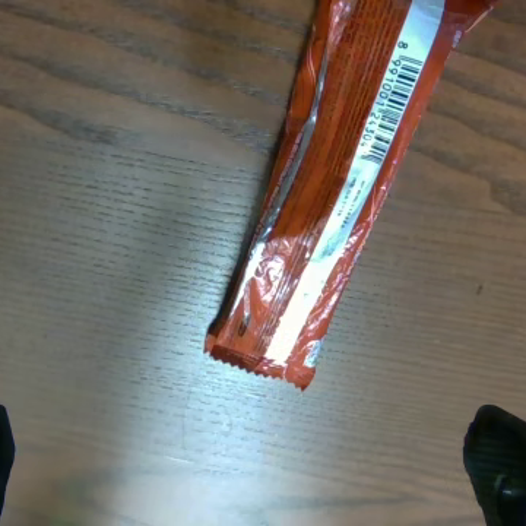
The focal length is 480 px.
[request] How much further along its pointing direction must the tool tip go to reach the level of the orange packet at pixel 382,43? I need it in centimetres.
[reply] 7.6
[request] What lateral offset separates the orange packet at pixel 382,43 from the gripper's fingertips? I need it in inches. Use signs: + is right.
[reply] 1.6
